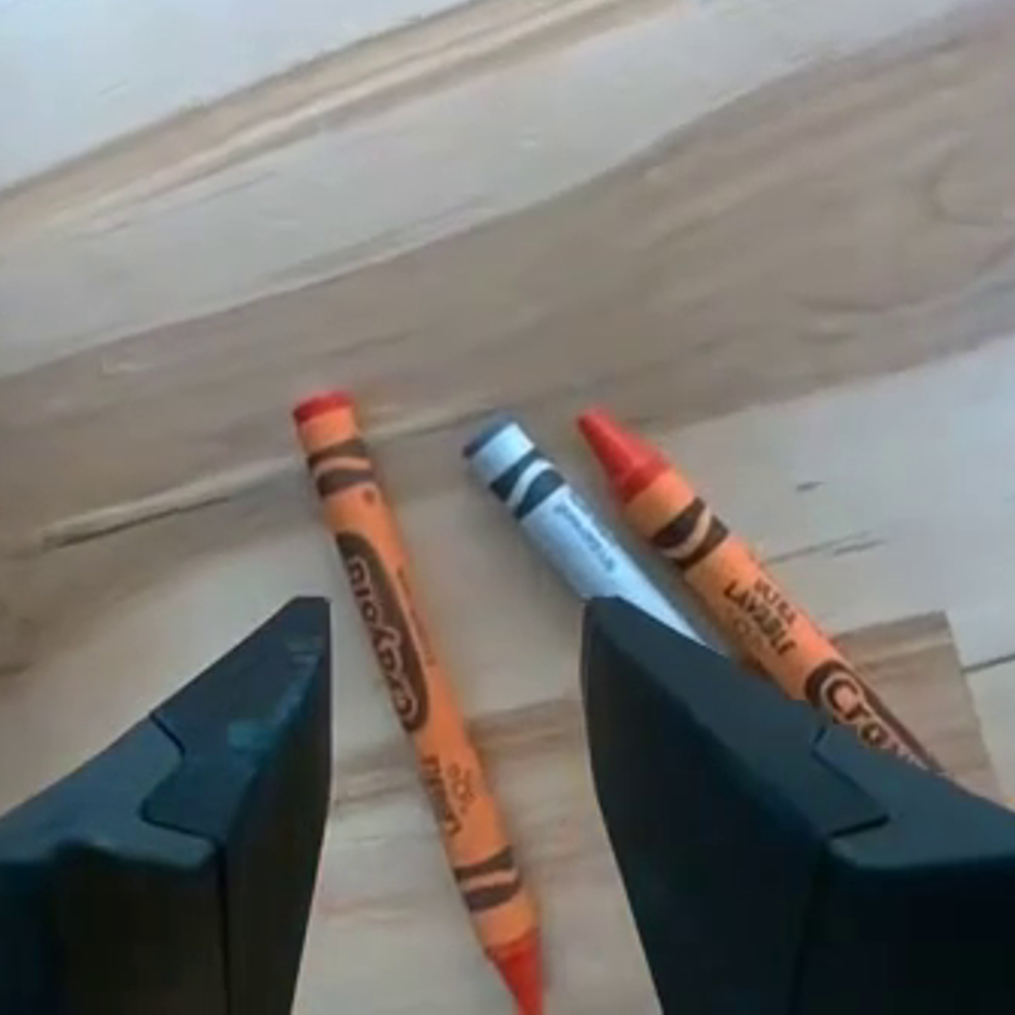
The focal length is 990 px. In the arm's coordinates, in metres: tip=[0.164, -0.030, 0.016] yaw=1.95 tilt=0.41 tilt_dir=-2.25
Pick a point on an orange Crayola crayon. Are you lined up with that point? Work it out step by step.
Orange Crayola crayon: pixel (362, 525)
Spot straight below the gripper: (497, 612)
Offset right in the image ≈ -0.019 m
Offset up in the image ≈ 0.012 m
Image right, in the arm's axes = (cos(yaw), sin(yaw)) = (cos(1.95), sin(1.95)) = (-0.370, 0.929)
Image up, in the arm's axes = (-sin(yaw), cos(yaw)) = (-0.929, -0.370)
Move = offset right × image right + offset up × image up = -0.019 × (-0.370, 0.929) + 0.012 × (-0.929, -0.370) = (-0.004, -0.022) m
Target = tip + move = (0.164, -0.030) + (-0.004, -0.022) = (0.160, -0.052) m
Distance to move = √((-0.004)² + (-0.022)²) = 0.022 m
Lined up (within 0.02 m)? 0.022 ≥ 0.02, so no
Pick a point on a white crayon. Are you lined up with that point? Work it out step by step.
White crayon: pixel (516, 474)
Spot straight below the gripper: (497, 612)
Offset right in the image ≈ 0.002 m
Offset up in the image ≈ 0.020 m
Image right, in the arm's axes = (cos(yaw), sin(yaw)) = (cos(1.95), sin(1.95)) = (-0.370, 0.929)
Image up, in the arm's axes = (-sin(yaw), cos(yaw)) = (-0.929, -0.370)
Move = offset right × image right + offset up × image up = 0.002 × (-0.370, 0.929) + 0.020 × (-0.929, -0.370) = (-0.019, -0.006) m
Target = tip + move = (0.164, -0.030) + (-0.019, -0.006) = (0.145, -0.036) m
Distance to move = √((-0.019)² + (-0.006)²) = 0.01992 m
Lined up (within 0.02 m)? 0.01992 < 0.02, so yes
